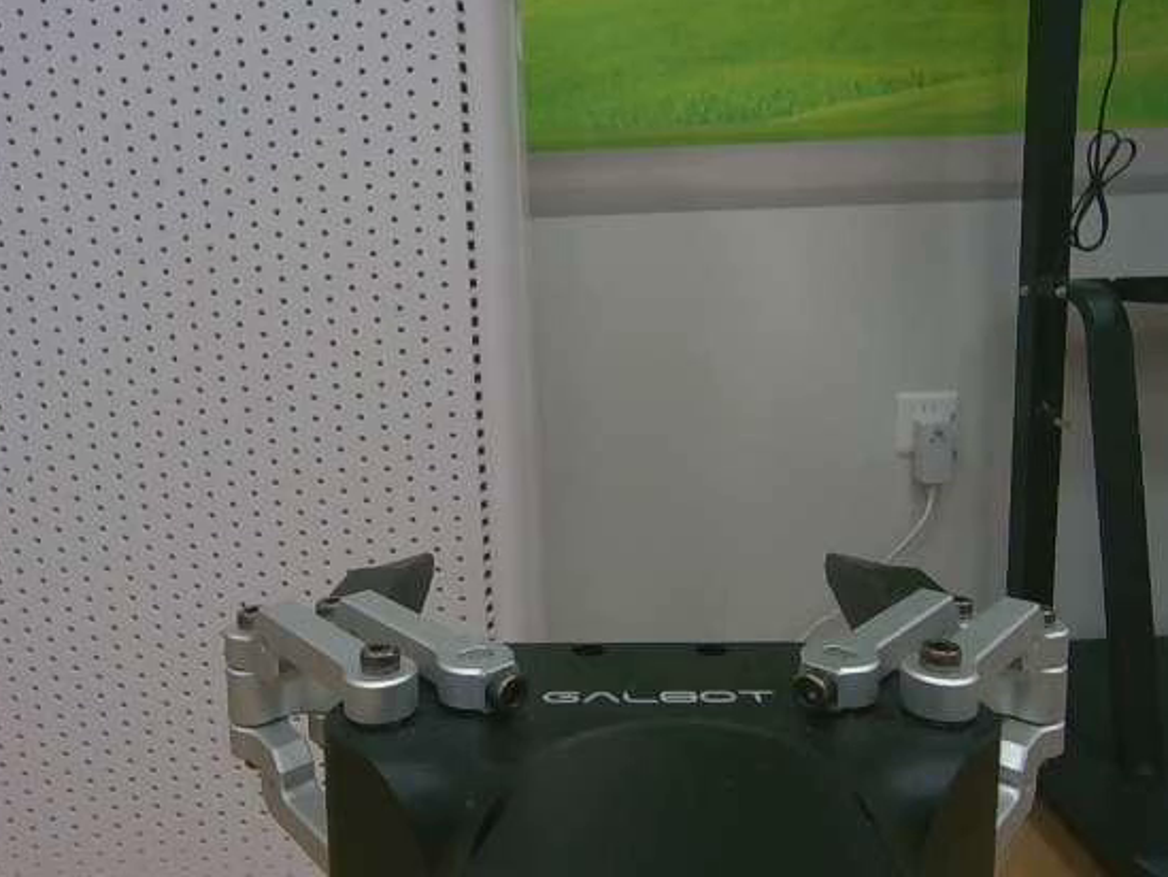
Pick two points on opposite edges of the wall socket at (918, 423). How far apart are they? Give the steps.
Actual size: about 8.0 cm
Edges: (896, 423), (956, 423)
Apparent size = 956 - 896 = 60 px
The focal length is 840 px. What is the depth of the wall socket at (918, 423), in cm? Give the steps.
Distance = focal length * actual size / apparent size = 840 * 8.0 / 60 = 112.0 cm
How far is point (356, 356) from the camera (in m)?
0.622
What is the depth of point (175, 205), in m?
0.607
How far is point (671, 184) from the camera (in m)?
1.117
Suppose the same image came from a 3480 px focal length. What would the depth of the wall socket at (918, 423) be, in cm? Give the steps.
Distance = focal length * actual size / apparent size = 3480 * 8.0 / 60 = 464.0 cm
